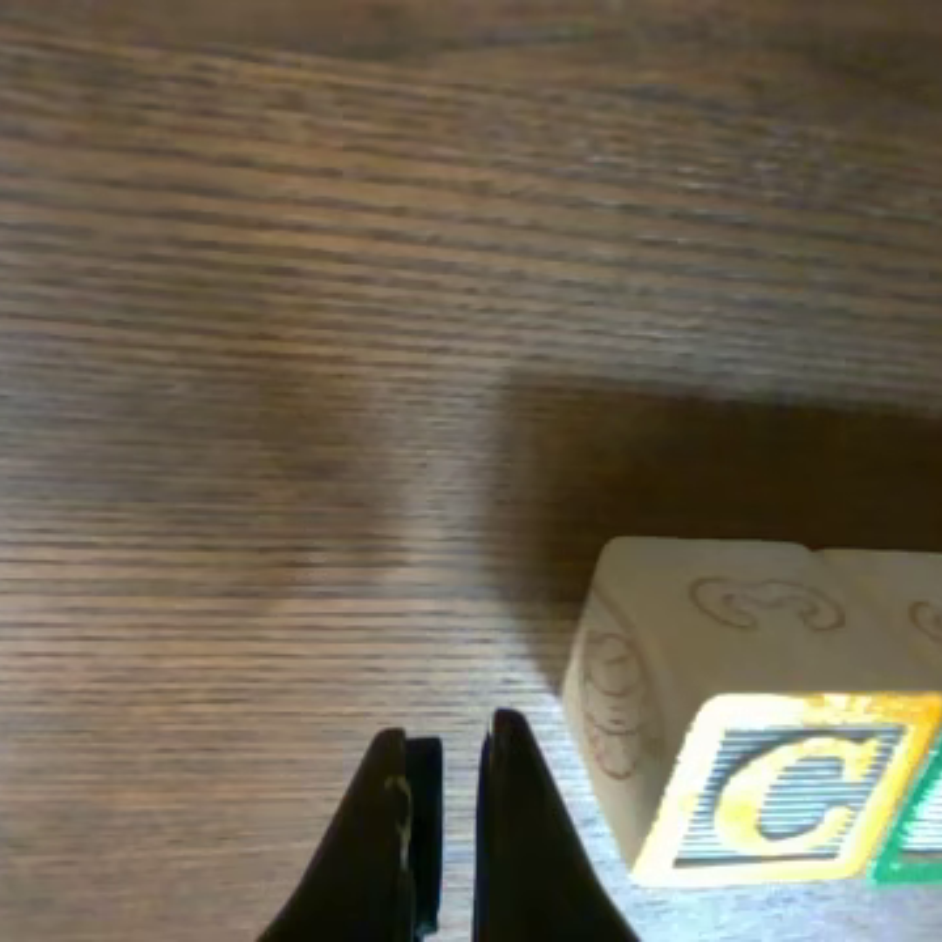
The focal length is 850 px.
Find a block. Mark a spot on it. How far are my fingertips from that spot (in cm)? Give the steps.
Where the fingertips would meet: pixel (420, 774), depth ≈ 9.5 cm
Block: pixel (754, 715), depth ≈ 8.7 cm
Forward = object depth - fingertip depth = 8.7 - 9.5 = -0.8 cm
Right of the fingertips ≈ 3.5 cm
Down from the fingertips ≈ -0.9 cm
Straight-line distance = √(forward² + right² + down²) = √((-0.8)² + 3.5² + (-0.9)²) = 3.7 cm
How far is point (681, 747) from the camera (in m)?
0.088
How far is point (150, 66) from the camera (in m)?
0.079
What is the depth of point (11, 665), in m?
0.107
